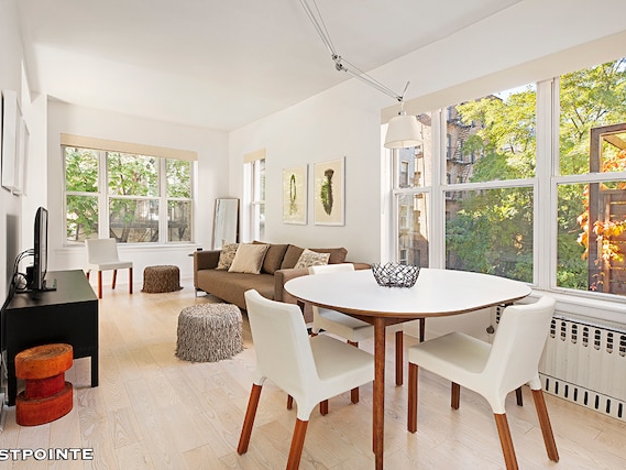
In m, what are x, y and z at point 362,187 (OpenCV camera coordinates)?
(0.53, -0.51, 3.90)

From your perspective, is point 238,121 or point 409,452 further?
point 238,121

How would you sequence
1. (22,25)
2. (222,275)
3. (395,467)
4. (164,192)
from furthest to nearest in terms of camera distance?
(164,192)
(222,275)
(22,25)
(395,467)

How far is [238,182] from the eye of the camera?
256 inches

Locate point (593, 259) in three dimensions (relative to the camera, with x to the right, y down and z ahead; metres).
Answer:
(1.84, 0.16, 2.40)

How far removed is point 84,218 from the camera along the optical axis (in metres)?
5.53

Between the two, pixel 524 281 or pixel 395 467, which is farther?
pixel 524 281

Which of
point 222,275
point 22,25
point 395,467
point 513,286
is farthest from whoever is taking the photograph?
point 222,275

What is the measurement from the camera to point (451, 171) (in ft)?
10.6

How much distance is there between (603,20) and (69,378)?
410cm

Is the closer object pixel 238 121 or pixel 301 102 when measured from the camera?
pixel 301 102

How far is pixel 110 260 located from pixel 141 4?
3.62 metres

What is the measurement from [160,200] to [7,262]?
3.86 m

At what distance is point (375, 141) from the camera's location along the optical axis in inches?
147

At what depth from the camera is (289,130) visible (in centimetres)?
507

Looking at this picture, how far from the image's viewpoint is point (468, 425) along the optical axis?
1942mm

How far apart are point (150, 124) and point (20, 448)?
5.21 metres

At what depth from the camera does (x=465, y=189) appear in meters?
3.10

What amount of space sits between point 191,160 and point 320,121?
2.87 m

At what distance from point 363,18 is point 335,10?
25cm

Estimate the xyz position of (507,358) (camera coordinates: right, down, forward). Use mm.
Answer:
(764, 483, 1436)

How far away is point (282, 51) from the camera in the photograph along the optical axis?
3406 mm

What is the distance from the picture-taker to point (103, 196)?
567 centimetres
